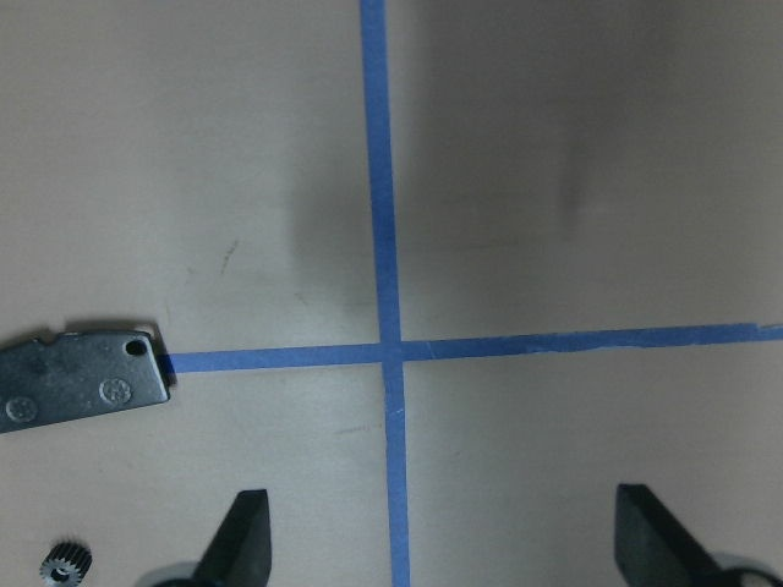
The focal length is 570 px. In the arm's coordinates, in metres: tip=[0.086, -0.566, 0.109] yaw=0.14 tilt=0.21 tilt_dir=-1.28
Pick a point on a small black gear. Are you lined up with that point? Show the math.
Small black gear: pixel (66, 565)
Spot straight below the gripper: (412, 343)
Offset right in the picture ≈ -0.181 m
Offset up in the picture ≈ -0.116 m
Picture right, in the arm's axes = (cos(yaw), sin(yaw)) = (cos(0.14), sin(0.14)) = (0.990, 0.140)
Picture up, in the arm's axes = (-sin(yaw), cos(yaw)) = (-0.140, 0.990)
Move = offset right · picture right + offset up · picture up = -0.181 · (0.990, 0.140) + (-0.116) · (-0.140, 0.990) = (-0.163, -0.140) m
Target = tip + move = (0.086, -0.566) + (-0.163, -0.140) = (-0.077, -0.706) m
Length of the move = √((-0.163)² + (-0.140)²) = 0.215 m
Lined up (within 0.02 m)? 0.215 ≥ 0.02, so no
